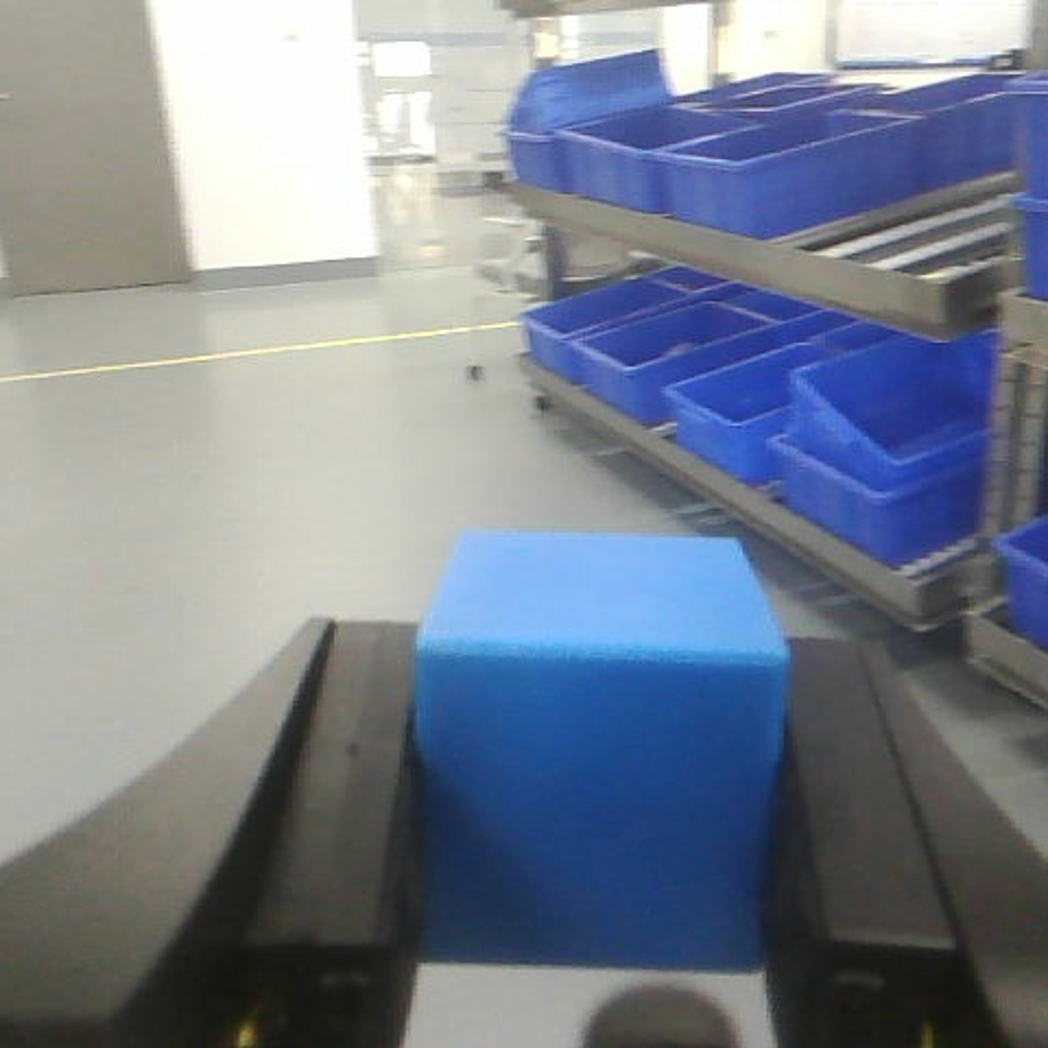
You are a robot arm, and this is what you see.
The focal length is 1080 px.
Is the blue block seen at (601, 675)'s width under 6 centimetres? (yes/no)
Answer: Yes.
